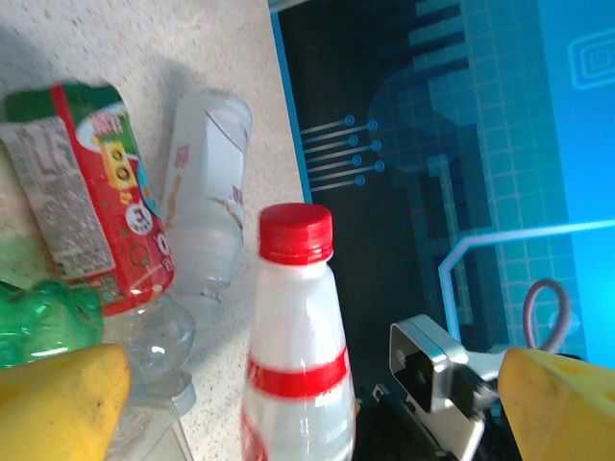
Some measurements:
If this photo were rotated 90 degrees clockwise, would the green bottle @ (x=50, y=319) be below or above the red cap @ (x=295, y=230)?
Above
In a Ken Burns effect going from the green bottle @ (x=50, y=319) to the red cap @ (x=295, y=230), does the view drift right or left?
Right
